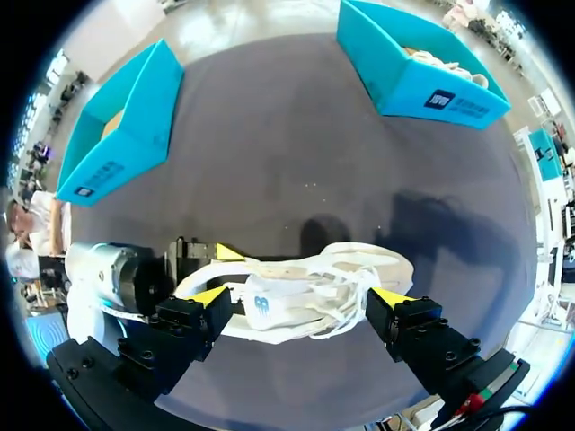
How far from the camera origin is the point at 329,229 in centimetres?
26.4

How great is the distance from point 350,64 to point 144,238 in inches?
21.87

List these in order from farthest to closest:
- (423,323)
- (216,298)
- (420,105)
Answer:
(420,105), (216,298), (423,323)

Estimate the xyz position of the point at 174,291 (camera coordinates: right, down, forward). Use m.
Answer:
(-0.164, 0.092, 0.195)

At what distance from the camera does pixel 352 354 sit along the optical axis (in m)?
0.241

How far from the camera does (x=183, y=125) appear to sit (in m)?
0.289

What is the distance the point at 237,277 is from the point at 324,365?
20.0cm

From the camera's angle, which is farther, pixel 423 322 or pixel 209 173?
pixel 209 173

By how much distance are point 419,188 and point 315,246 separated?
0.198m

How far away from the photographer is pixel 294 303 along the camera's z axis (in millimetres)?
176

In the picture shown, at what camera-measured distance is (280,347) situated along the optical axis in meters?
0.244

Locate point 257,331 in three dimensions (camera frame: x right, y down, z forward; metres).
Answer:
(-0.045, 0.117, 0.172)

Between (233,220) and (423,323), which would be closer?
(423,323)

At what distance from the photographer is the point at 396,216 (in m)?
0.264

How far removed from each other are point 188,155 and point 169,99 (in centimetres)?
16.8

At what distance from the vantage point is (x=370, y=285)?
16.7cm

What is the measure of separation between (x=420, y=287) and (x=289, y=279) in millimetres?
230

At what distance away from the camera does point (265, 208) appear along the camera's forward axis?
0.880 ft

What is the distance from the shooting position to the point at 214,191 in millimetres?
272

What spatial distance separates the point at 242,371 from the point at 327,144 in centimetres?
40.8

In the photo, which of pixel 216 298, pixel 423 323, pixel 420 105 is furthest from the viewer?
pixel 420 105

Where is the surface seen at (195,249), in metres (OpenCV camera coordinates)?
(-0.140, 0.038, 0.223)

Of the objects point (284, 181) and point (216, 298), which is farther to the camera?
point (284, 181)
